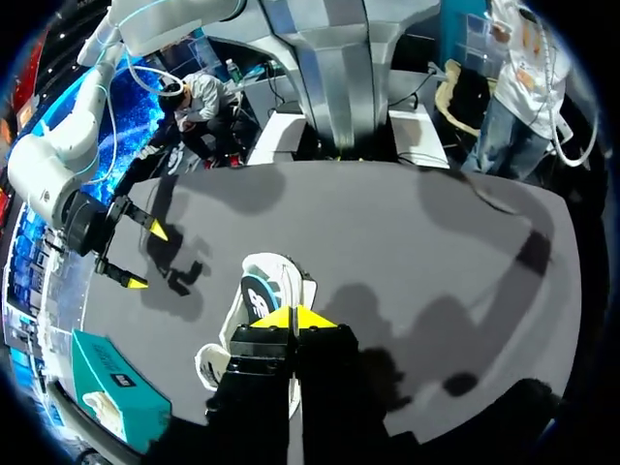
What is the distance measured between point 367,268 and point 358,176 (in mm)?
190

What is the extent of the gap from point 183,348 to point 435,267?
49.1cm

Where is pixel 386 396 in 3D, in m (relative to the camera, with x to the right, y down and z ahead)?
(0.124, 0.246, 0.213)

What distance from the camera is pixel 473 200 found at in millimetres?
306

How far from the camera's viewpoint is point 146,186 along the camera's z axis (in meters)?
0.62

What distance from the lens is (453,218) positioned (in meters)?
0.30

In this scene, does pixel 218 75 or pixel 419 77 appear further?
pixel 218 75

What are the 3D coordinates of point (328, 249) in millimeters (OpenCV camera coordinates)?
(43, 29, 343)

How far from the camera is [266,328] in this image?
3.60 inches

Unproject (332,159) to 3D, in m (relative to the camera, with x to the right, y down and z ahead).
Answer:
(0.127, -0.311, 0.835)

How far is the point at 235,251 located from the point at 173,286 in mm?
180

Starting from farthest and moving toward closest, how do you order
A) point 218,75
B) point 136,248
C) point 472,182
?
point 218,75
point 136,248
point 472,182

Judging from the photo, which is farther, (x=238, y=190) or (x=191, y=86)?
(x=191, y=86)

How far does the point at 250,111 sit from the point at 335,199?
1.69 meters

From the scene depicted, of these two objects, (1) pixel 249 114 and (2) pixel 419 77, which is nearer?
(2) pixel 419 77

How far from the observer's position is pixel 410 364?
0.23m

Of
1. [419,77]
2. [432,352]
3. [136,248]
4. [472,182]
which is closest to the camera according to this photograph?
[432,352]

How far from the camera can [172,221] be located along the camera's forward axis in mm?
478

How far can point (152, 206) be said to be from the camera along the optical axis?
543 mm

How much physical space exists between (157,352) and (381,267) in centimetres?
50.5

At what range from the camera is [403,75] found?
2.198 feet

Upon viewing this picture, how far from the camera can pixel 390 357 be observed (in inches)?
9.48

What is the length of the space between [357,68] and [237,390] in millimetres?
694
